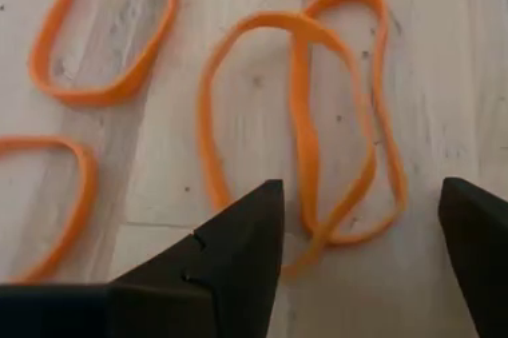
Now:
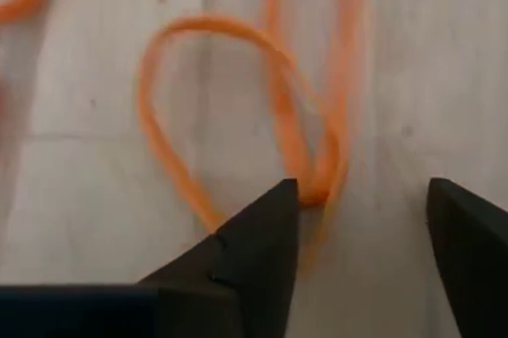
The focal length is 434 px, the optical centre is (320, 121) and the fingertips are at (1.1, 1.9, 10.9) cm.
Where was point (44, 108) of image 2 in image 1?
[139, 194]
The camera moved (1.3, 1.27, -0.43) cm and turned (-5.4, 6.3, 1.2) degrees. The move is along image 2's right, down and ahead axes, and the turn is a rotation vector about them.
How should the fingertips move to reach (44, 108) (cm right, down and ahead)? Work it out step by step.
Same point in image 1: (139, 194)
Lens distortion: small
Without the rotation = (139, 194) rotated by (5.4, -6.3, -1.2) degrees = (84, 160)
Disparity in y = 160 - 108 = 52 px
Pixels from centre = 160 - 121 = 39 px
Depth = (focal length · move down - pixels from centre · move ahead) / disparity = (434 · 1.27 - 39 · (-0.43)) / 52 = (551.18 - (-16.77)) / 52 = 567.95 / 52 = 10.9 cm
Right of the camera = (x - centre x) · depth / focal length = (44 - 320) · 10.9 / 434 = -6.9 cm
Down from the camera = (y - centre y) · depth / focal length = (108 - 121) · 10.9 / 434 = -0.3 cm
From the fingertips = (right, down, depth) - fingertips = (-6.9, -0.3, 10.9) - (1.1, 1.9, 10.9) = (-8.0, -2.2, 0.0) cm
Is that point where the fingertips would close? no
